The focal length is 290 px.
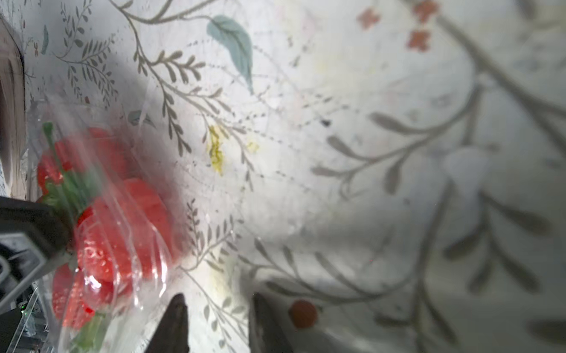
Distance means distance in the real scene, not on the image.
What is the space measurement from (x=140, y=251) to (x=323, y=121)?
0.251 ft

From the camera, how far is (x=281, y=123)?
81mm

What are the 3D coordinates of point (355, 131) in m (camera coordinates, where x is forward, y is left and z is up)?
(0.070, -0.016, 0.010)

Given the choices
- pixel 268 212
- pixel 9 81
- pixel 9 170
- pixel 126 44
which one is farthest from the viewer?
pixel 9 170

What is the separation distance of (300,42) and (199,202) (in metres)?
0.065

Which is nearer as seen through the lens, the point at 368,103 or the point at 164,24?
the point at 368,103

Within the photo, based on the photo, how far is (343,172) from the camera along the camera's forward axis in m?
0.074

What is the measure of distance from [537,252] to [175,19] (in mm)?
109

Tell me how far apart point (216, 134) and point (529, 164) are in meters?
0.074

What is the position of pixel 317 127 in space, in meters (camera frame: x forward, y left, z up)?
(0.075, -0.008, 0.012)

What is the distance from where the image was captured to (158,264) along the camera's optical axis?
0.104 m

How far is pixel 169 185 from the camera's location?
0.117 metres

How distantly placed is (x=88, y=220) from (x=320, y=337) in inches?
3.29

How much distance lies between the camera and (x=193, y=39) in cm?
9.2

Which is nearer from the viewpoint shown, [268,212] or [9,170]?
[268,212]

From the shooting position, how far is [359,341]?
0.081 m

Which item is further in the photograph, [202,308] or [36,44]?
[36,44]

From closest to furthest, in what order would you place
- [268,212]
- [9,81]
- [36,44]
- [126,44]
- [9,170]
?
[268,212] → [126,44] → [36,44] → [9,81] → [9,170]

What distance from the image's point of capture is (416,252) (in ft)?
0.228

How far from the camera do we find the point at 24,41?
21.0 cm

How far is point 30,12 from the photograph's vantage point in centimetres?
18.8

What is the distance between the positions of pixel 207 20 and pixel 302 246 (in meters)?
0.072

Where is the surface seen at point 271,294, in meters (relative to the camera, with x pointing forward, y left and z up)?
(0.095, 0.005, -0.034)
